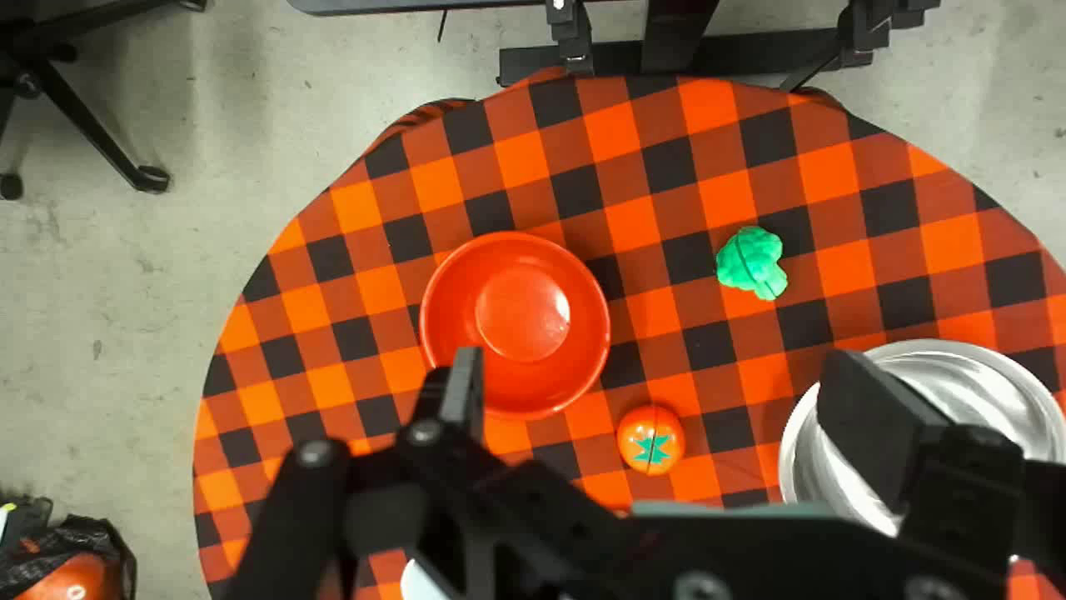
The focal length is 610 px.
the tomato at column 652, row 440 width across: 5.7 cm
